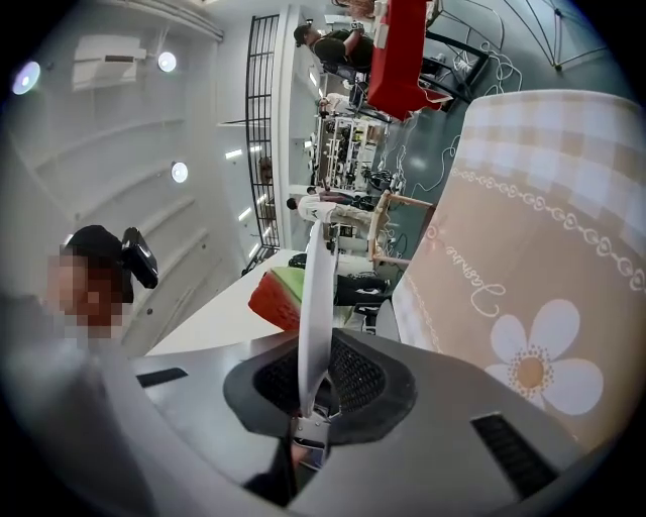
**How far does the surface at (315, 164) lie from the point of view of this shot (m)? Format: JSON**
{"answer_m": 3.97}

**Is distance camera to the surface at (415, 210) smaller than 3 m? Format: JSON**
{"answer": true}

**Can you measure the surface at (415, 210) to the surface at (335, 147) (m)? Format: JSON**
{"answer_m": 3.30}

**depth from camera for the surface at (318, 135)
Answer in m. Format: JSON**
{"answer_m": 3.47}

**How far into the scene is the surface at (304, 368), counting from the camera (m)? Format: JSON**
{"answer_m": 0.07}

